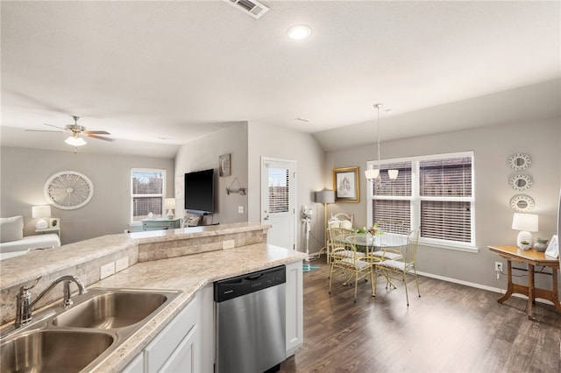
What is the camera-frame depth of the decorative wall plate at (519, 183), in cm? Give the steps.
Edge pixels: (508, 182), (533, 182)
Real size across the view ≈ 33.4 cm
Apparent size = 533 − 508 = 25 px
Focal length ≈ 260 px
Distance = focal length × real size / apparent size = 260 × 33.4 / 25 = 347.4 cm
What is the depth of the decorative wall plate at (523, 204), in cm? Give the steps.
Edge pixels: (509, 203), (535, 203)
Real size across the view ≈ 35.2 cm
Apparent size = 535 − 509 = 26 px
Distance = focal length × real size / apparent size = 260 × 35.2 / 26 = 352.0 cm
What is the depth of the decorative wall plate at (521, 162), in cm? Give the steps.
Edge pixels: (507, 161), (532, 161)
Real size across the view ≈ 33.8 cm
Apparent size = 532 − 507 = 25 px
Distance = focal length × real size / apparent size = 260 × 33.8 / 25 = 351.5 cm
